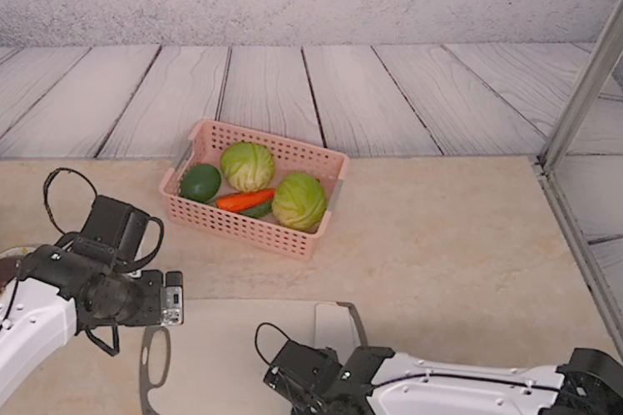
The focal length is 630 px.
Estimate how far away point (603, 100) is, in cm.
111.4
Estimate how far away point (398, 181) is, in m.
1.207
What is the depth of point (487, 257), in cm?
108.6
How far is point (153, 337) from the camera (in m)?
0.988
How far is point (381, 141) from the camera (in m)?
1.245
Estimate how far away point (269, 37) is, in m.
1.070
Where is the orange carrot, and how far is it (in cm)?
(234, 204), 112.9 cm
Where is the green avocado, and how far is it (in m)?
(200, 181), 1.144 m
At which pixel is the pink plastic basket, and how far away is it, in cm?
(210, 140), 122.1 cm
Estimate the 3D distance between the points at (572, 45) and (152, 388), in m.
0.903
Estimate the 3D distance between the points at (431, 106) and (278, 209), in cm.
36.6
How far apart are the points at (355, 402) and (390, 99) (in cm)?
69.5
